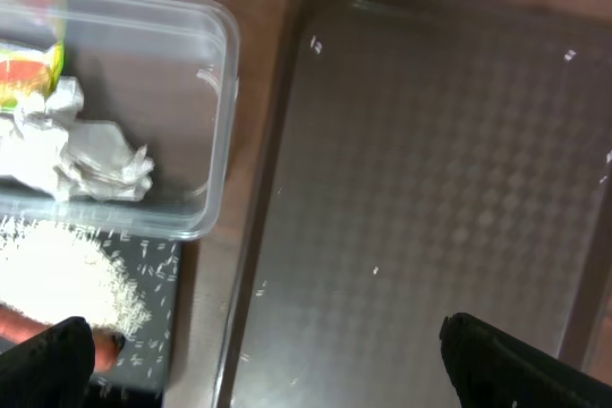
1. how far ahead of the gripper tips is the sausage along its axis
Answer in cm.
16.4 cm
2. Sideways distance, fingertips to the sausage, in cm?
Left: 22.2 cm
